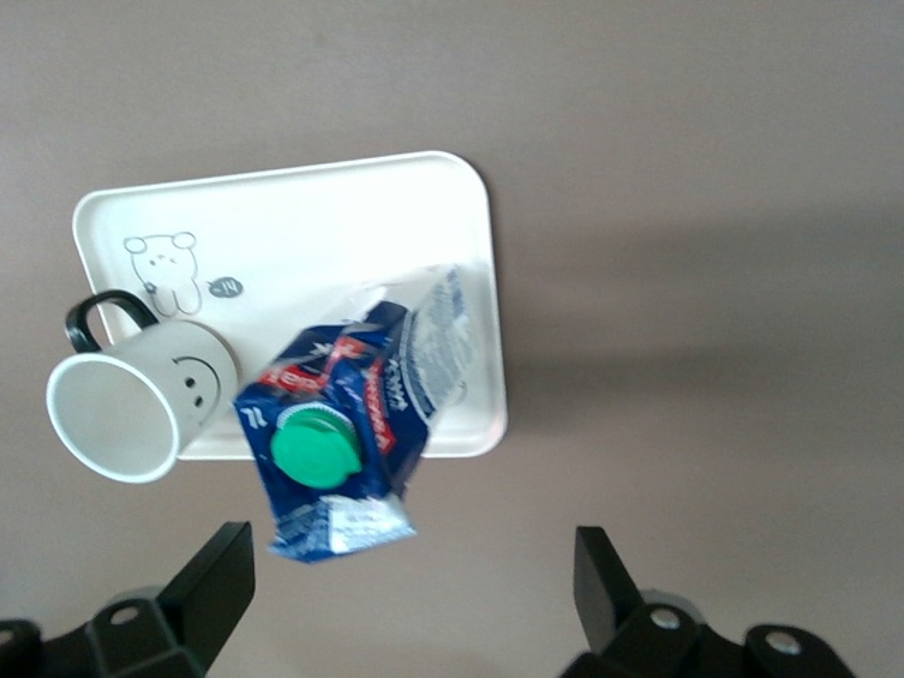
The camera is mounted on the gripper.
1. Not the pixel distance, the real one: how far is the cup located at [130, 401] from the black handle located at [79, 335]?
A: 7 cm
B: 1 cm
C: 3 cm
D: 15 cm
A
2. What gripper opening do I need for the green cap?
A: 3 cm
B: 5 cm
A
3. The cup — depth?
A: 61 cm
B: 40 cm
B
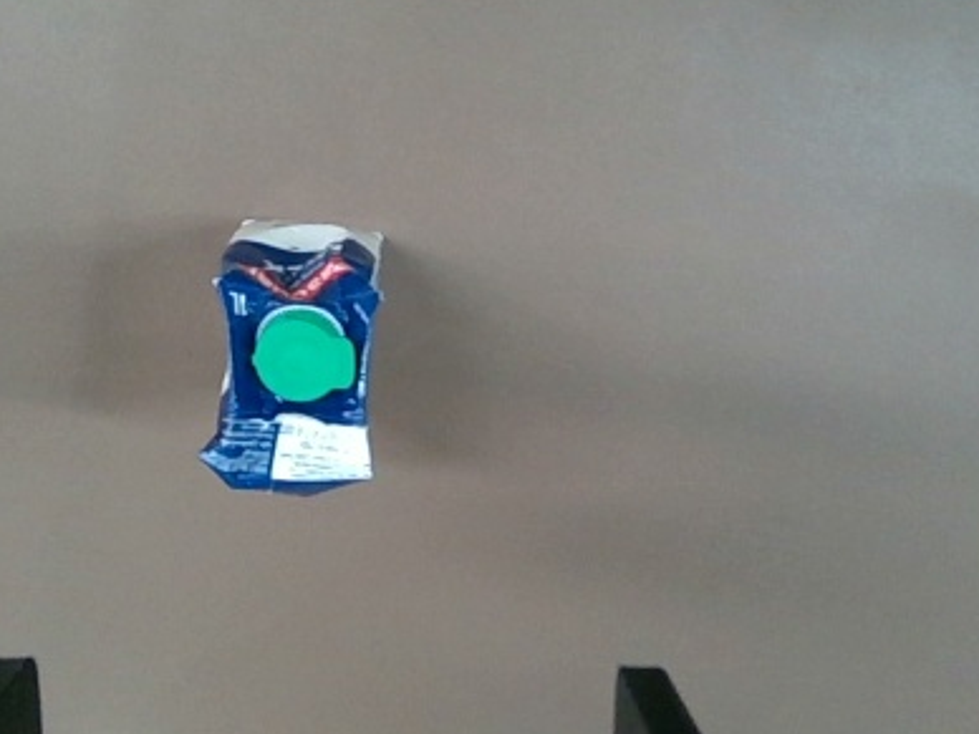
4. The green cap — depth?
A: 8 cm
B: 17 cm
C: 34 cm
D: 70 cm
C
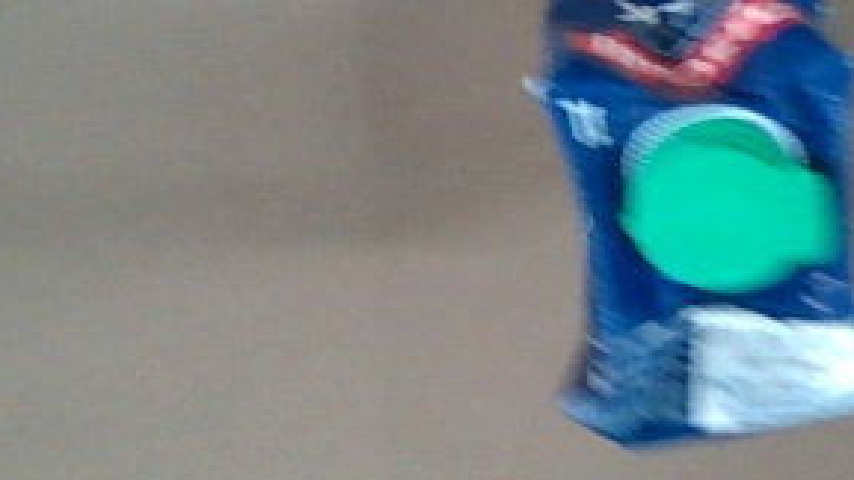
5. The green cap — depth?
A: 21 cm
B: 12 cm
A
